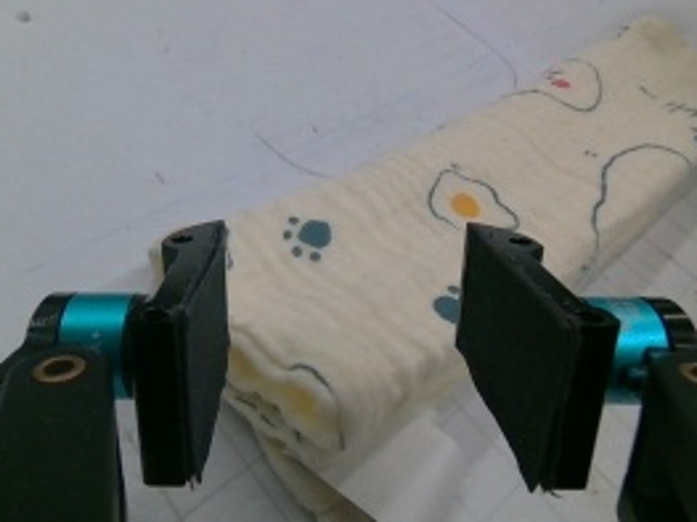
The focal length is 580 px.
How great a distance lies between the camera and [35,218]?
0.166 metres

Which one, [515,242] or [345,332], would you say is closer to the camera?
[515,242]

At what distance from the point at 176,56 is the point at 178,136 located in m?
0.047

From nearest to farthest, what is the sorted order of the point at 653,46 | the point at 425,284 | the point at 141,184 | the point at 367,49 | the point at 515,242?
the point at 515,242 < the point at 425,284 < the point at 141,184 < the point at 367,49 < the point at 653,46

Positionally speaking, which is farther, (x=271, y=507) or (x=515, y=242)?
(x=271, y=507)

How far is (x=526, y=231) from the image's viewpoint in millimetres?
184

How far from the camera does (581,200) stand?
200mm

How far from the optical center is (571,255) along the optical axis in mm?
184

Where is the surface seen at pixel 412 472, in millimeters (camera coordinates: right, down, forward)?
(15, 51, 142)

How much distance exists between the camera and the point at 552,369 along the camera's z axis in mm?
78

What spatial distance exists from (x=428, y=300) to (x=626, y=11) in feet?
0.989

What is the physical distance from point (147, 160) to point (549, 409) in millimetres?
158

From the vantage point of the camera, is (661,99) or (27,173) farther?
(661,99)

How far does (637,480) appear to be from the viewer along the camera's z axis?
74 mm

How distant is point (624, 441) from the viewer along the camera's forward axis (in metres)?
0.179

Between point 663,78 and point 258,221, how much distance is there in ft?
0.722

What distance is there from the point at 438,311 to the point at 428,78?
14.9 centimetres

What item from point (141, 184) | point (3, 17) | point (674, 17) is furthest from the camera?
point (674, 17)

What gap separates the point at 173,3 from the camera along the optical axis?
0.814ft

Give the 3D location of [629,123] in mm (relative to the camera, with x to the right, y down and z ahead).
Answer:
(113, -56, 244)

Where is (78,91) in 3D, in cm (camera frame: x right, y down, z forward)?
(-10.0, -6.3, 20.1)

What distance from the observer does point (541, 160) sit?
0.698 ft

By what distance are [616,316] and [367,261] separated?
0.090 metres
